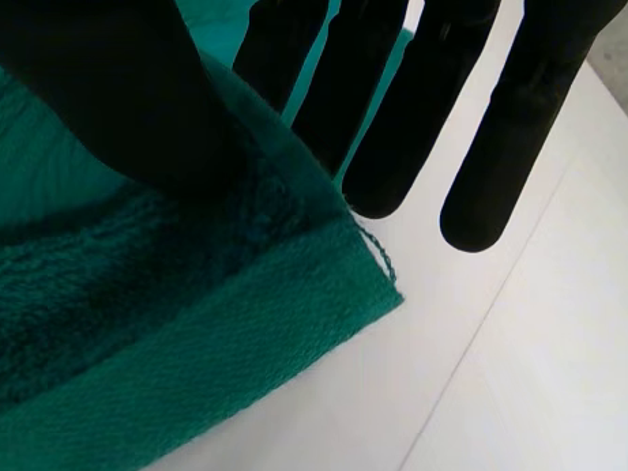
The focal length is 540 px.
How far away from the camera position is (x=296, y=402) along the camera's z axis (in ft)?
0.653

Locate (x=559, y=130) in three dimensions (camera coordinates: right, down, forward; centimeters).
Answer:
(19.6, -8.4, 43.0)

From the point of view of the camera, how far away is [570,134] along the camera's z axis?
44.2 cm

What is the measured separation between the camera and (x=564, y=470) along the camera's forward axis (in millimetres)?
272

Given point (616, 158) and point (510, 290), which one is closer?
point (510, 290)

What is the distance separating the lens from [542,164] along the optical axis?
0.383 metres

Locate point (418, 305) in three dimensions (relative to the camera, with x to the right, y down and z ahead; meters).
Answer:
(0.049, 0.033, 0.254)

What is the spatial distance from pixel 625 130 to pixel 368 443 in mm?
490

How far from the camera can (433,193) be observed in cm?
29.3

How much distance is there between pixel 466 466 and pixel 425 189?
0.137 meters

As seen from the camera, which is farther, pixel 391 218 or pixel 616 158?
pixel 616 158

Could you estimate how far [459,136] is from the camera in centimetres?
33.0

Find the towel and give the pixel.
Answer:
(36, 320)

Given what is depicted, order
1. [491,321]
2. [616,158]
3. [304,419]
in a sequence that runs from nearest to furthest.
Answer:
[304,419], [491,321], [616,158]

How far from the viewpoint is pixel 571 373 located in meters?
0.304

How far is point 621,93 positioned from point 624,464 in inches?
16.26

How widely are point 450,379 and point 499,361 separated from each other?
0.129ft

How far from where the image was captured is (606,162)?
0.467 meters
